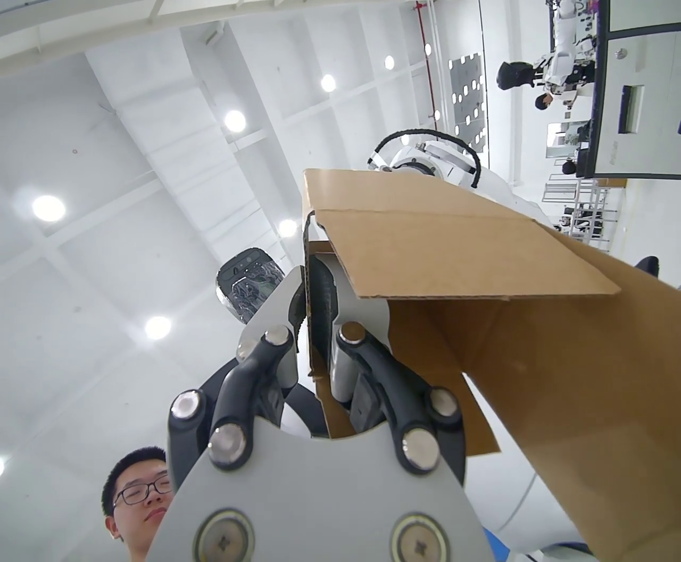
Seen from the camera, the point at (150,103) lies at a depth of 2.8 meters.
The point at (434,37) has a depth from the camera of 5.4 meters.
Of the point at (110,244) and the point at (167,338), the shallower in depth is the point at (110,244).
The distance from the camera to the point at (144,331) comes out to 3.4 meters.
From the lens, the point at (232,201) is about 3.4 meters away.
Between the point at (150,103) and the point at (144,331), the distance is 2.8 meters.
